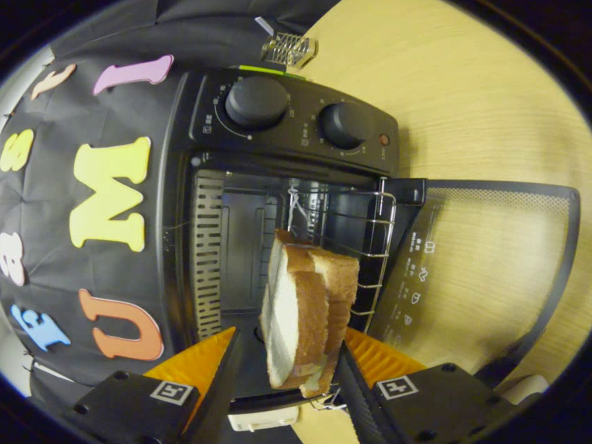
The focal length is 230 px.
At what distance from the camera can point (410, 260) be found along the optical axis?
172 millimetres

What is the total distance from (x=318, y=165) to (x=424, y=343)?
18.1cm

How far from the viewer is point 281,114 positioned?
12.0 centimetres

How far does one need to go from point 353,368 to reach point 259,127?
152 mm

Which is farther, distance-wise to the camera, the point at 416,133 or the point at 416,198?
the point at 416,133

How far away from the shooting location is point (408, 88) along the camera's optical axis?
6.64 inches

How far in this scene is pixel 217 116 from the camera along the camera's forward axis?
0.11m

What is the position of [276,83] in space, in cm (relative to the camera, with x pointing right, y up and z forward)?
(-1.0, 9.6, 11.0)

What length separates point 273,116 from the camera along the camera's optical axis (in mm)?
113

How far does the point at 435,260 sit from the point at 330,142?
127 millimetres

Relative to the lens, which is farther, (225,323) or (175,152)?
(225,323)

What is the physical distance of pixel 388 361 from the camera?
8.3cm

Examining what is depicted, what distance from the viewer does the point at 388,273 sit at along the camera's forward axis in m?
0.17

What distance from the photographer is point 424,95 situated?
15.3 centimetres

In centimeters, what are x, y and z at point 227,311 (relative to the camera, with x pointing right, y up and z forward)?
(-11.7, -17.6, 34.9)

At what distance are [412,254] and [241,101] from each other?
0.588ft

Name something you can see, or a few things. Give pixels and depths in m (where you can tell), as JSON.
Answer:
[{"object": "light wooden table", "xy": [474, 106]}, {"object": "wire rack", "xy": [373, 248]}, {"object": "black toaster oven", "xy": [284, 121], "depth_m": 0.123}]

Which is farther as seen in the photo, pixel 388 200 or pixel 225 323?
pixel 225 323
